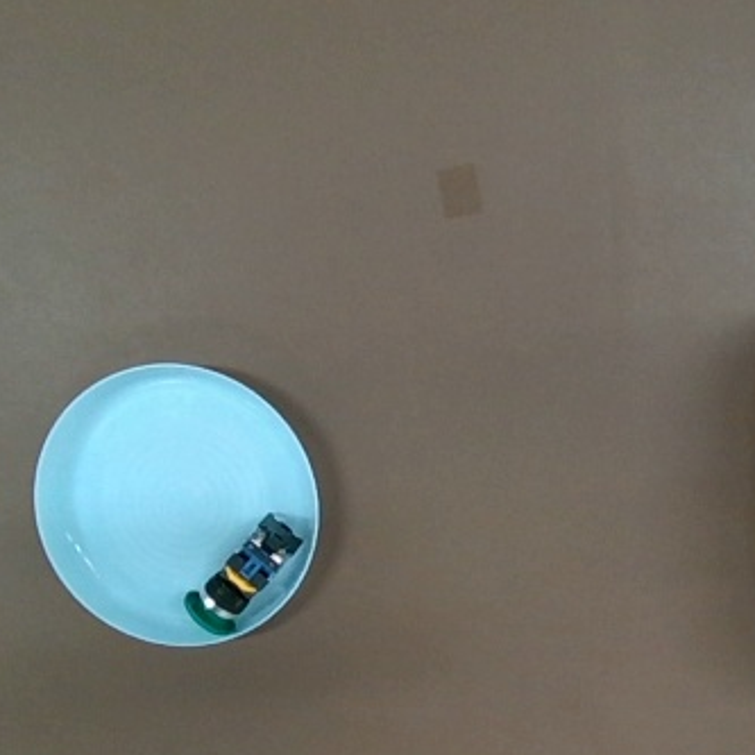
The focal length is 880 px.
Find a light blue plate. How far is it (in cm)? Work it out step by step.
Position in the image: (166, 461)
Opposite edges: (35, 505), (318, 505)
Size in pixels = 318 − 35 = 283 px
Real size ≈ 18.5 cm
Depth = focal length × real size ÷ size in pixels = 880 × 18.5 ÷ 283 = 57.5 cm
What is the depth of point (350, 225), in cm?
54.3
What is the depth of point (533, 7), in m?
0.517
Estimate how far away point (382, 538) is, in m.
0.577
